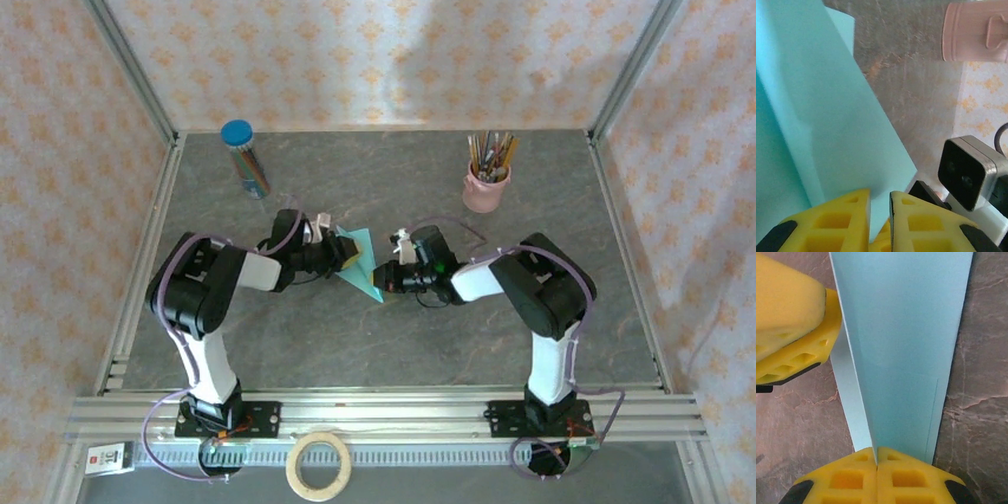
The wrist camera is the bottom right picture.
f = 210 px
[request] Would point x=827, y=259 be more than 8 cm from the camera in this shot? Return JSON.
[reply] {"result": true}
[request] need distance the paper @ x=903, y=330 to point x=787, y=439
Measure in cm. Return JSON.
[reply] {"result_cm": 17.9}
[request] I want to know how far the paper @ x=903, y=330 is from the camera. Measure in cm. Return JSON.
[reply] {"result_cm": 8.9}
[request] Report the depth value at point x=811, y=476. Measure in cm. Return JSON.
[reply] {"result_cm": 6.6}
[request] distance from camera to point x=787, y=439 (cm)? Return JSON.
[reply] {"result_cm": 21.1}
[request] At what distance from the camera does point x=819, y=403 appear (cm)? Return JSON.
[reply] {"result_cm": 16.5}
